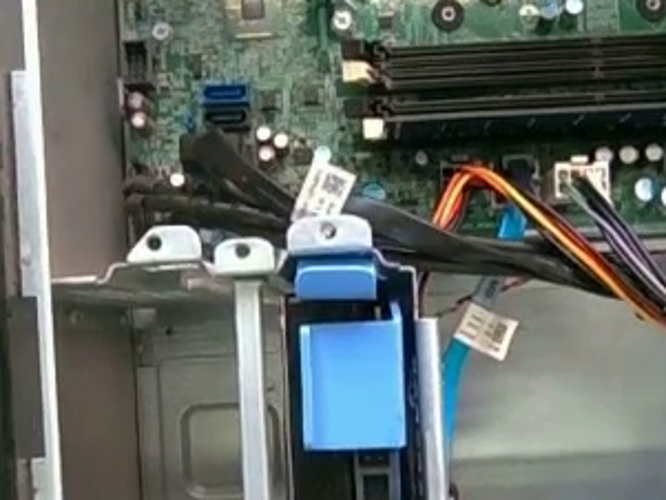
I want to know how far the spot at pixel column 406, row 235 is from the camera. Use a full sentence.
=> Measured from the camera, the spot at pixel column 406, row 235 is 25.6 centimetres away.
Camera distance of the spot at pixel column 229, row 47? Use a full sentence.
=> From where the picture was taken, the spot at pixel column 229, row 47 is about 33.0 centimetres away.
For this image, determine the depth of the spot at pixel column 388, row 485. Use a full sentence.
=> The picture puts the spot at pixel column 388, row 485 at a depth of 18.2 centimetres.
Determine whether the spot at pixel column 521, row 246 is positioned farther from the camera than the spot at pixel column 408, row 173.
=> Nope.
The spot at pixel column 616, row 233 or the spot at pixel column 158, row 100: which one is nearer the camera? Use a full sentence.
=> Of the two, the spot at pixel column 616, row 233 and the spot at pixel column 158, row 100, the one nearest the camera is the spot at pixel column 616, row 233.
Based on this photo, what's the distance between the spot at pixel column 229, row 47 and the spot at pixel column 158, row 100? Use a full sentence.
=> A straight line from the spot at pixel column 229, row 47 to the spot at pixel column 158, row 100 would be 3.2 centimetres long.
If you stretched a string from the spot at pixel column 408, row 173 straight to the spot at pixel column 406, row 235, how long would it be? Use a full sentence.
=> The distance separating the spot at pixel column 408, row 173 and the spot at pixel column 406, row 235 is roughly 7.2 centimetres.
